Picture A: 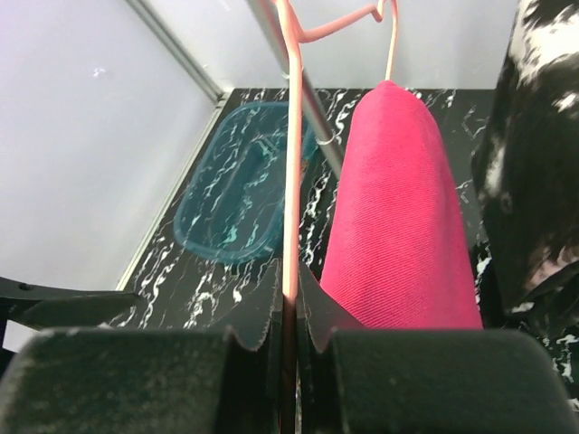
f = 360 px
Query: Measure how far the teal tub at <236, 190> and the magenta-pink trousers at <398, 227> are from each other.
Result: 66.3 centimetres
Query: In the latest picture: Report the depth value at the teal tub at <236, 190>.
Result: 82.5 centimetres
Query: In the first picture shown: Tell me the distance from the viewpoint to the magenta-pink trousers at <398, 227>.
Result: 19.4 centimetres
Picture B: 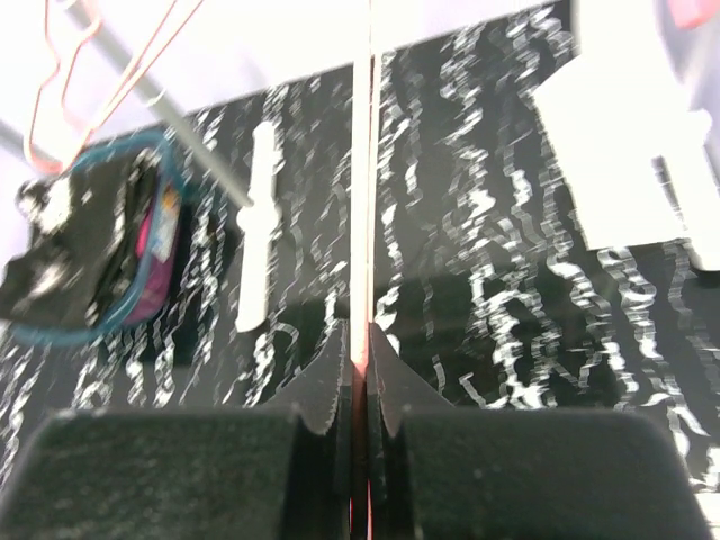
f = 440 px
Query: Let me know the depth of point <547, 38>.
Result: 66.4 centimetres
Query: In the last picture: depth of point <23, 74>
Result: 80.0 centimetres
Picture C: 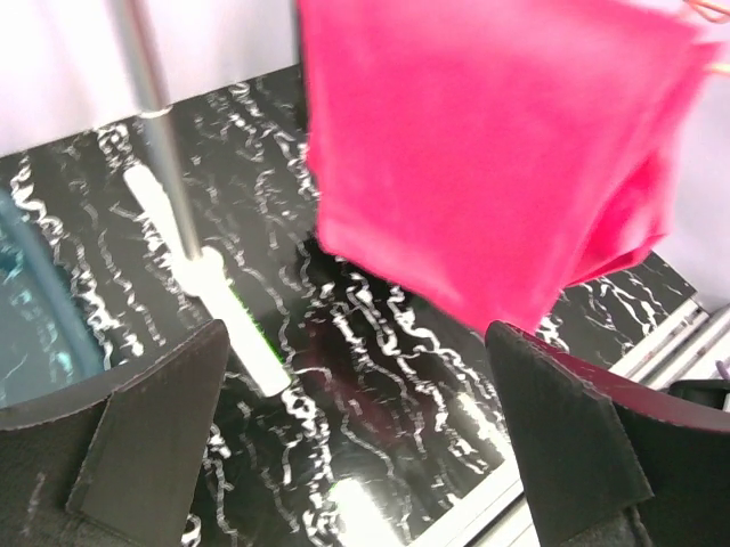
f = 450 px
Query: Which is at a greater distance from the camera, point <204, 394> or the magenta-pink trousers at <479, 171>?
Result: the magenta-pink trousers at <479, 171>
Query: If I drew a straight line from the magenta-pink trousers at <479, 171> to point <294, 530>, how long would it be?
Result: 37.8 centimetres
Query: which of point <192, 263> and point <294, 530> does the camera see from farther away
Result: point <192, 263>
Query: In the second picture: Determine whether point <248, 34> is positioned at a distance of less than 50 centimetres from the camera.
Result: no
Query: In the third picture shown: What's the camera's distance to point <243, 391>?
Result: 49.4 centimetres
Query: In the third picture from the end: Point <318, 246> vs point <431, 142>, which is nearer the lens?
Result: point <431, 142>
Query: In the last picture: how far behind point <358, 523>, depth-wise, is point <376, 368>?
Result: 8.4 centimetres
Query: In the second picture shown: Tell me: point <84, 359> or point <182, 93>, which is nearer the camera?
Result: point <84, 359>
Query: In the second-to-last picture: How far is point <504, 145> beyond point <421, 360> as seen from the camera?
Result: 9.2 centimetres
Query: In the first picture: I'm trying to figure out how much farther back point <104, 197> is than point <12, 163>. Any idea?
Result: 16.7 centimetres
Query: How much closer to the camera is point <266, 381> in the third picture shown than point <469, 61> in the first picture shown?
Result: 14.3 centimetres
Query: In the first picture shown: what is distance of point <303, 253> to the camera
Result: 67.8 centimetres
